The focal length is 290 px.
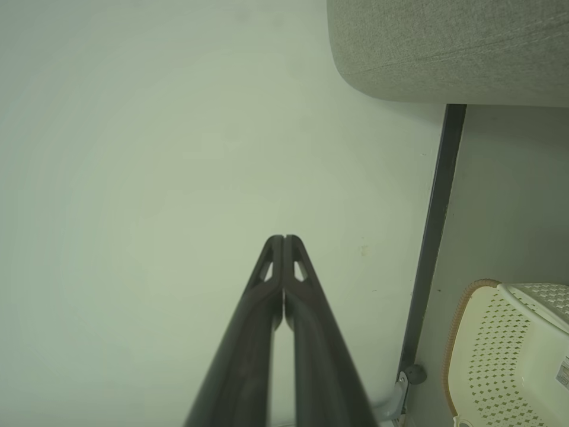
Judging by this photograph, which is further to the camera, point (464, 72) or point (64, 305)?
point (64, 305)

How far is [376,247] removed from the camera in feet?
2.392

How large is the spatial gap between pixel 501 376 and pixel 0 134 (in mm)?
1020

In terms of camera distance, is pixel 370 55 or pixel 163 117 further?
pixel 163 117

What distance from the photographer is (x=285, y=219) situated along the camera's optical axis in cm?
67.2

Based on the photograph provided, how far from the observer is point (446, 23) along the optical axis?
20.2cm

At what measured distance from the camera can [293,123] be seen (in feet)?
1.946

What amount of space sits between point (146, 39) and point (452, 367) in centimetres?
79.3

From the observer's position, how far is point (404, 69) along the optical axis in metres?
0.288

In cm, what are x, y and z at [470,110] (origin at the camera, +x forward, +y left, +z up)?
(60.8, -39.0, 21.6)

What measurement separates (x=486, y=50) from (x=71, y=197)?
0.679 metres

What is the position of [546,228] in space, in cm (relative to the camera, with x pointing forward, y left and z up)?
(46.0, -43.6, -2.3)

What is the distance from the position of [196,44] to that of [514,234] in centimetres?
66.3

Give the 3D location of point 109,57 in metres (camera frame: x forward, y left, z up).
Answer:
(0.510, 0.291, 0.259)

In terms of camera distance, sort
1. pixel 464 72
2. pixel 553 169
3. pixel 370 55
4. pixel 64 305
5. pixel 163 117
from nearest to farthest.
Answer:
pixel 464 72
pixel 370 55
pixel 553 169
pixel 163 117
pixel 64 305

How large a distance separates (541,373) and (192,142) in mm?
763

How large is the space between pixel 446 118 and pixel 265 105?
0.383 metres

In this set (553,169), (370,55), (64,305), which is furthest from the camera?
(64,305)

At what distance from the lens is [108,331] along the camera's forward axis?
0.713 metres

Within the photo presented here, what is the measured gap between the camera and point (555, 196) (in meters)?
0.443

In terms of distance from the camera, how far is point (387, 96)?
0.440 metres

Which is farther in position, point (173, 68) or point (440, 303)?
point (440, 303)

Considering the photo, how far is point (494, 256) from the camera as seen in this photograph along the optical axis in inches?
22.44
